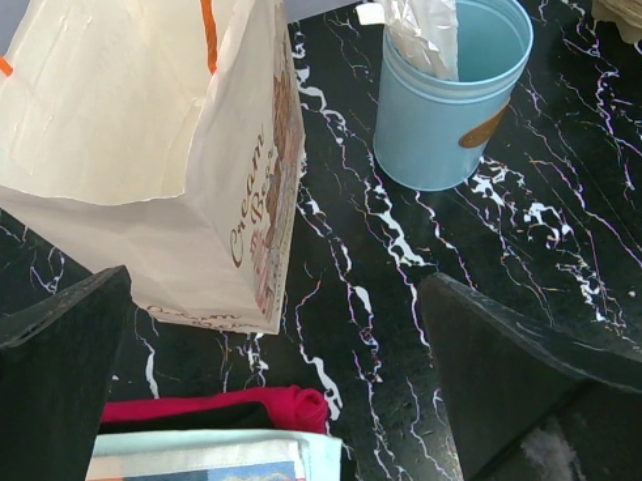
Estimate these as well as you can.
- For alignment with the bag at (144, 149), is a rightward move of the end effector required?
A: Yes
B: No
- B
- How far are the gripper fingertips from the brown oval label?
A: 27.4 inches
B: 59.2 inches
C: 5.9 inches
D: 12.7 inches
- D
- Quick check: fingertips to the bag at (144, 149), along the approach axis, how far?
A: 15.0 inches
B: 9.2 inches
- B
